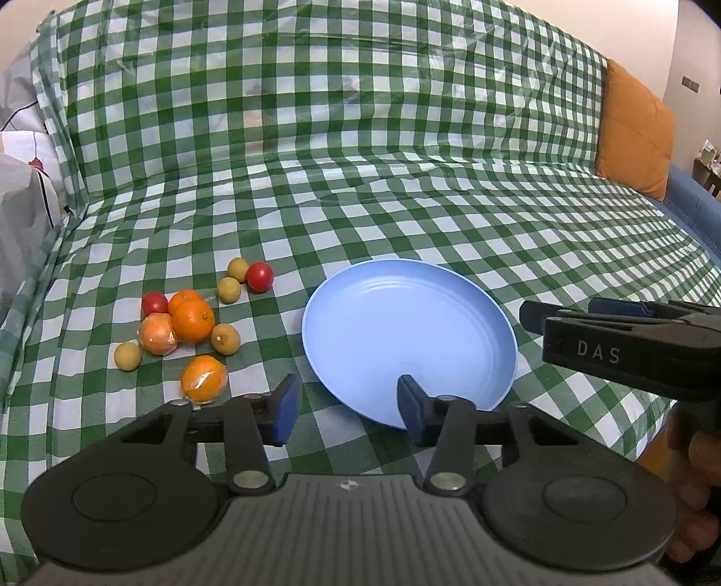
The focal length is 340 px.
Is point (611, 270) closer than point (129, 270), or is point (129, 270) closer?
point (129, 270)

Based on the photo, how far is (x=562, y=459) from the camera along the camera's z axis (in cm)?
5.9

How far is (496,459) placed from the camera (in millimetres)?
222

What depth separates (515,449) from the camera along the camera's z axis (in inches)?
2.76

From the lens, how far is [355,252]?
40.2 cm

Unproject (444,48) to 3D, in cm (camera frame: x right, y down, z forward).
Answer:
(19.3, -52.3, 53.0)

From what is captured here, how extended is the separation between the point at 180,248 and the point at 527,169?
727mm

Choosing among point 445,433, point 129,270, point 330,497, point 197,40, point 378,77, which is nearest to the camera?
point 330,497

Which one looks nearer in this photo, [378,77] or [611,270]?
[611,270]

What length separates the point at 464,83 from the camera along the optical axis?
58.4 cm

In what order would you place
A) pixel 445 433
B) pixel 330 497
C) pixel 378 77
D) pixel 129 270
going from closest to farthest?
1. pixel 330 497
2. pixel 445 433
3. pixel 129 270
4. pixel 378 77

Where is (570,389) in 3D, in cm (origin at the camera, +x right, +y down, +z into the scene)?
(22.3, 9.0, 28.0)

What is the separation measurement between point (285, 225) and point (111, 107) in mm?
389

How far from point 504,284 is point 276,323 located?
10.95 inches

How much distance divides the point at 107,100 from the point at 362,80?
46.4cm

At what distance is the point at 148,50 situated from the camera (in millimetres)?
361

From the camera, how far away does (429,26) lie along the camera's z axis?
49.7cm

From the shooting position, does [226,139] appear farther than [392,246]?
Yes

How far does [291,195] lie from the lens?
489 millimetres

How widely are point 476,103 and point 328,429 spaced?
28.21 inches

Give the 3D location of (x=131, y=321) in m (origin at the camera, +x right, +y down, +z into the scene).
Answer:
(-0.228, 0.021, 0.294)

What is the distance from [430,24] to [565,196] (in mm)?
484

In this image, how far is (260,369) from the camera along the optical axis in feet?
0.91
